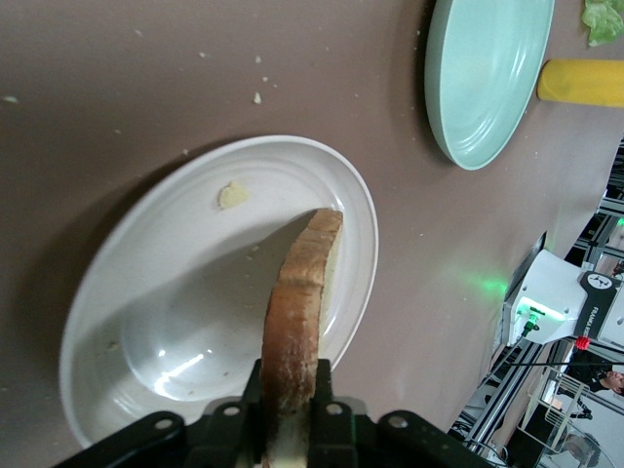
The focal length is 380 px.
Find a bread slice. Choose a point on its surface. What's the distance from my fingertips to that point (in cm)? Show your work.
Where the fingertips would meet: pixel (291, 381), depth ≈ 16.4 cm
Bread slice: pixel (299, 294), depth ≈ 13.4 cm
Ahead = object depth - fingertip depth = 13.4 - 16.4 = -3.0 cm
Right of the fingertips ≈ 0.5 cm
Down from the fingertips ≈ -4.2 cm
Straight-line distance = √(ahead² + right² + down²) = √((-3.0)² + 0.5² + (-4.2)²) = 5.2 cm
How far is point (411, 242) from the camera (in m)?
0.379
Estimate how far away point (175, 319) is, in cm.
18.5
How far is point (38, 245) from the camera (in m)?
0.152
